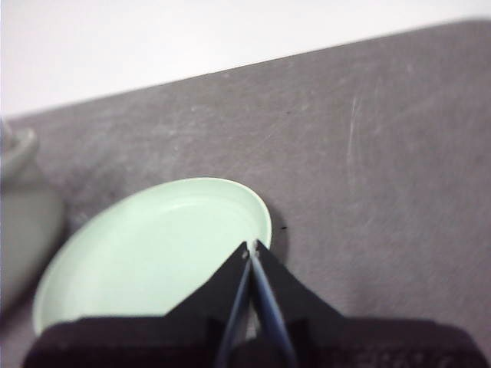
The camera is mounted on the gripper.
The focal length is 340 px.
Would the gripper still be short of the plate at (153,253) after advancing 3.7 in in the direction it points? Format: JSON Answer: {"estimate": true}
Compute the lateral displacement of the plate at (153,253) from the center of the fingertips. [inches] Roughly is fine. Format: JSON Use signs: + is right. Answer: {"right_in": -4}
